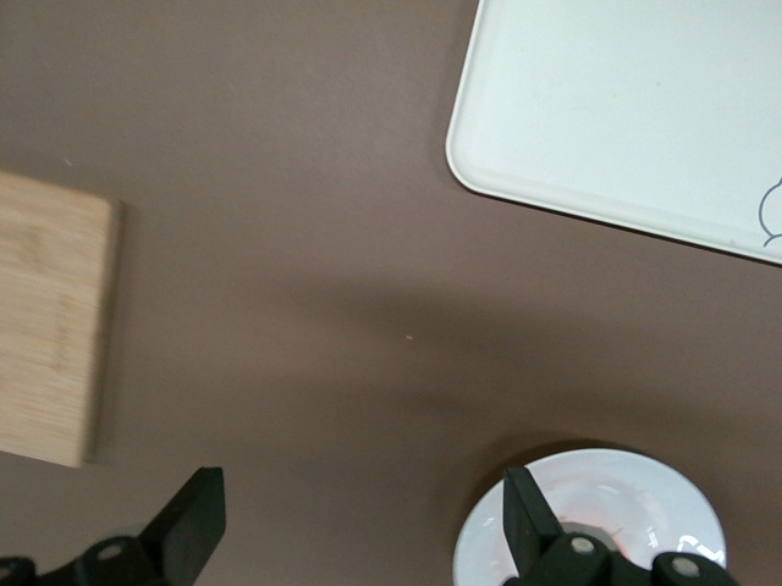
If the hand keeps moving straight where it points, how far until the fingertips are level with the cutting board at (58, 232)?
roughly 218 mm

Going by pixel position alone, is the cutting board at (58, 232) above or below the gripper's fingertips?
above

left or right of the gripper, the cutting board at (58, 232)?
left

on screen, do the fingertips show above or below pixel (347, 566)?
above

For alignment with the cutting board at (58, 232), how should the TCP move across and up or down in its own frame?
left by 258 mm; up by 96 mm

